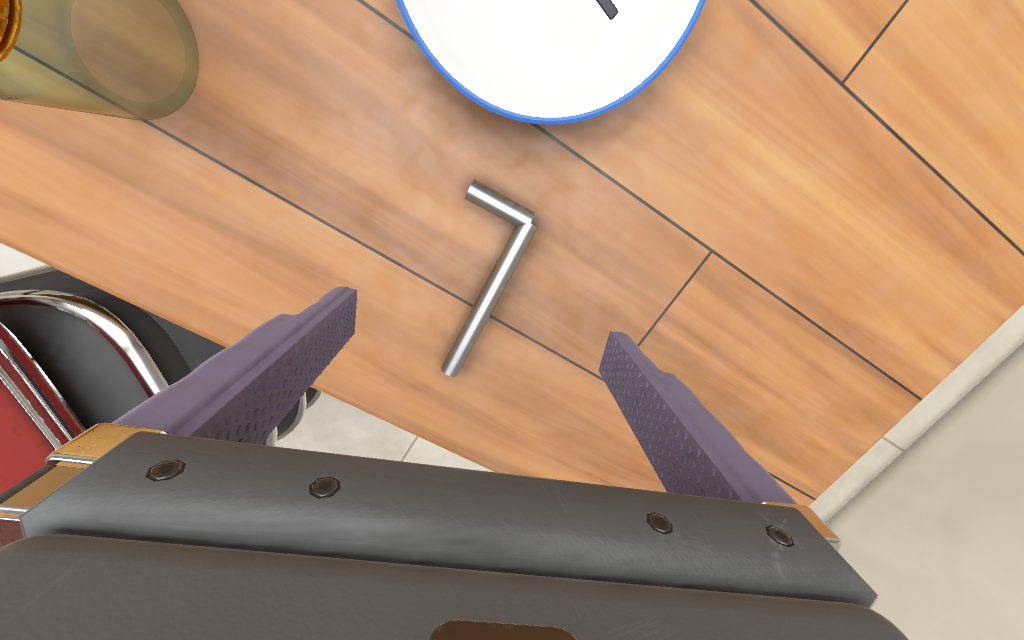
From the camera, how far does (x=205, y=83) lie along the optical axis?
266 mm

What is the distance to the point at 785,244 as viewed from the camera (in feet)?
1.069

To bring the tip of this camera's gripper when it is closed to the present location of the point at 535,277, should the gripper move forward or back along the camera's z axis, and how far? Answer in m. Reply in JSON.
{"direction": "forward", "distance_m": 0.116}

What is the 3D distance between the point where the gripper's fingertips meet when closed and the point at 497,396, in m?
0.165

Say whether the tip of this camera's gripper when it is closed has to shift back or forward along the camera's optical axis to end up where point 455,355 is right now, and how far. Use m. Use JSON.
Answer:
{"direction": "forward", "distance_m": 0.120}

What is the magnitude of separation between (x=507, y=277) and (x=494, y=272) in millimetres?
11

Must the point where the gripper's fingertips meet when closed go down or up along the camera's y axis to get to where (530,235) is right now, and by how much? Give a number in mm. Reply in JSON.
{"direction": "up", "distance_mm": 69}

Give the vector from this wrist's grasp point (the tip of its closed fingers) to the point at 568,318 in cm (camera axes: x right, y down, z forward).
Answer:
(6.2, -0.7, 13.0)

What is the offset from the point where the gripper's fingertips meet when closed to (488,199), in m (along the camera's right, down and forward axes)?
(-0.003, -0.092, 0.078)

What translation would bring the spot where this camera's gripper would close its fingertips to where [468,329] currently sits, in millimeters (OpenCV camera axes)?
(-21, 1, 113)

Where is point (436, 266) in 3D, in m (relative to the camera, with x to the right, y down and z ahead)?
(-0.060, -0.042, 0.317)

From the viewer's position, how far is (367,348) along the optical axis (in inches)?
13.28

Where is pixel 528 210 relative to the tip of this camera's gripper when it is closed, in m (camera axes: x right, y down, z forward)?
(0.026, -0.087, 0.088)

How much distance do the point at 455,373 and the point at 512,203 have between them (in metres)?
0.144

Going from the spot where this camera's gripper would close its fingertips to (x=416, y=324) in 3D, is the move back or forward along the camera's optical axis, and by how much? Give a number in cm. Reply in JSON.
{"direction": "forward", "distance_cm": 12.5}

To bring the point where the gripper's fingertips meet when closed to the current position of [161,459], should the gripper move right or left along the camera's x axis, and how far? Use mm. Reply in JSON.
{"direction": "left", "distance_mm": 42}

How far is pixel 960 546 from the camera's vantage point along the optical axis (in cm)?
118.8

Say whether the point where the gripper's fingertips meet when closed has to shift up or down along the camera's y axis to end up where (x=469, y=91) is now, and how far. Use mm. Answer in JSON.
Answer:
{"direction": "up", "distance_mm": 138}

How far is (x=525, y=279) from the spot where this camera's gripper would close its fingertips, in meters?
0.125
